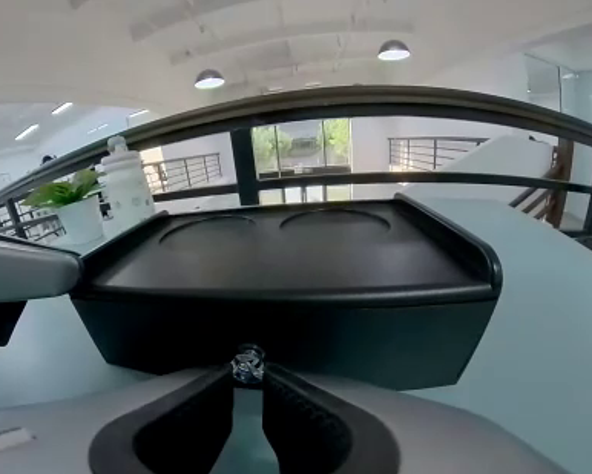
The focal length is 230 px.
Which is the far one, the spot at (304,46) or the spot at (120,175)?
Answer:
The spot at (304,46)
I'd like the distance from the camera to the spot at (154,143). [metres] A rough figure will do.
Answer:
0.6 m
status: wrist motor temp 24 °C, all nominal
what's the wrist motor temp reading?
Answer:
24 °C
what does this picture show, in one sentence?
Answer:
A wrist camera view of a gripper in front of a black tray-like box on a light table, in a bright building with railings.
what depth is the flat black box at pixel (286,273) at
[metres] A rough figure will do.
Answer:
0.1 m
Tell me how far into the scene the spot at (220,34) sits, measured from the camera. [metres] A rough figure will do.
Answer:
3.7 m
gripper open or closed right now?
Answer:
Looks closed or nearly closed, tips close together
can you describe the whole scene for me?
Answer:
A black box-like stand with a recessed top sits on a pale surface, with the gripper's dark fingers in front of it. A potted plant and a pale bottle are off to the left. Behind a dark railing there's a bright indoor space with hanging lamps and large windows.
